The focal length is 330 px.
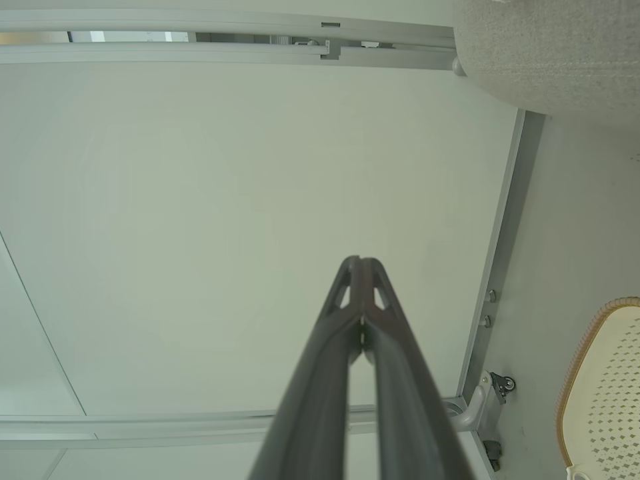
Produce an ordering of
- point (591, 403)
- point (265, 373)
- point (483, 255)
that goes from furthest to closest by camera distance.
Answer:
point (265, 373)
point (483, 255)
point (591, 403)

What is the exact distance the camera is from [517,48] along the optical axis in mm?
250

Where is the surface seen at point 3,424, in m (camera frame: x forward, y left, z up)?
(1.066, 1.006, -0.586)

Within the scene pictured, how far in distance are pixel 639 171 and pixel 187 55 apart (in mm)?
808

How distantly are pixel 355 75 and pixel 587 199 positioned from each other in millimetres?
504

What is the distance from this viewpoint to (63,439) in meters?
1.041

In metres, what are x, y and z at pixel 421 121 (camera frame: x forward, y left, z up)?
(0.667, -0.214, 0.248)

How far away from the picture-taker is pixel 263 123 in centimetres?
68.7

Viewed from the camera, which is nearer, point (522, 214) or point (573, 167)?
point (573, 167)

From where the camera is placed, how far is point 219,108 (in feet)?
2.220

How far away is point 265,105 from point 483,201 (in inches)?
20.88

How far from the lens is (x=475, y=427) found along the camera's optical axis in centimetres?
86.9

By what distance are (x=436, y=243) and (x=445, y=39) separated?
0.441 m

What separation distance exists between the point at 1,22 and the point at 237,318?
76.9 centimetres

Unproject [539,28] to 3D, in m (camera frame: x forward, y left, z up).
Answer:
(0.213, -0.156, 0.151)

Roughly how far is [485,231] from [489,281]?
21.1 cm

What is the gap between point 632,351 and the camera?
37.5 cm

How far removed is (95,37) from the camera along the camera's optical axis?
62.4 cm

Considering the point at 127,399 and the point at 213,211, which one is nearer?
the point at 213,211

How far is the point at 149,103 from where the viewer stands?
2.216 feet

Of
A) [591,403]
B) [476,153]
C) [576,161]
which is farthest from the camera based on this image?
[476,153]

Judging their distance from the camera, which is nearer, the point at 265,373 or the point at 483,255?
the point at 483,255

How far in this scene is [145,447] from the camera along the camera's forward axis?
1001mm
